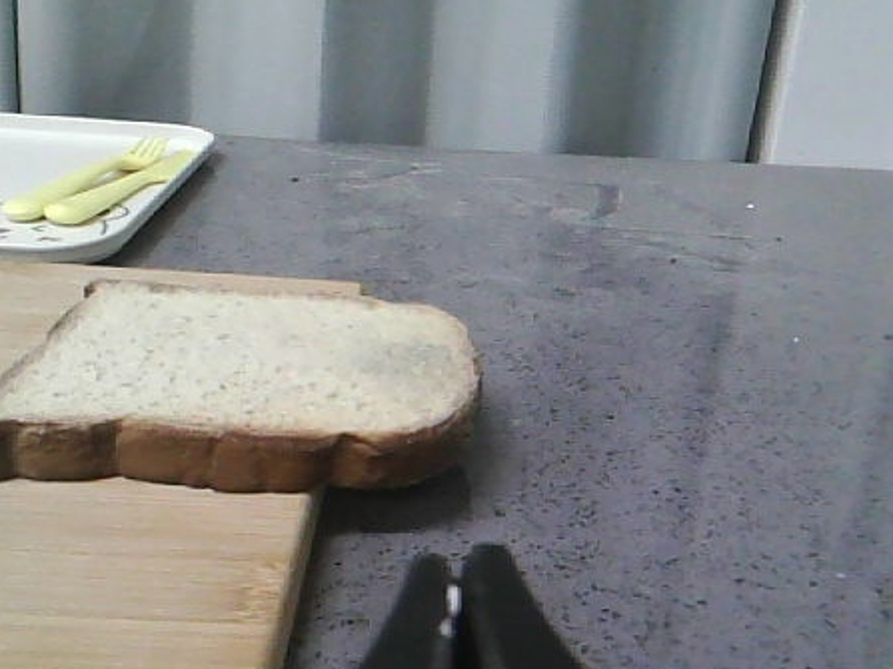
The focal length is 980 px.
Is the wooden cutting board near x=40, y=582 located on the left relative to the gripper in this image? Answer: yes
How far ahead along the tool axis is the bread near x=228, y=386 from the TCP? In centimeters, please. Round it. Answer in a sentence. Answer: Along the gripper's pointing direction, the bread near x=228, y=386 lies ahead of the fingertips by 17 cm.
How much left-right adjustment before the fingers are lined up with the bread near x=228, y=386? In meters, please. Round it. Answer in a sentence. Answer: For the fingers to line up with the bread near x=228, y=386, the hand should shift 0.07 m left.
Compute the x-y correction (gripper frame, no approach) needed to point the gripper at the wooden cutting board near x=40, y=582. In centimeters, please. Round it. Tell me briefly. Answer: It's 10 cm left and 6 cm down.
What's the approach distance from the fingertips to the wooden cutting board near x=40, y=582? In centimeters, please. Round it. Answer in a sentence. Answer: The gripper's remaining advance to be level with the wooden cutting board near x=40, y=582 is 10 cm.
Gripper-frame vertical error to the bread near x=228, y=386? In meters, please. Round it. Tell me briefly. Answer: It's 0.04 m down in the gripper's frame.
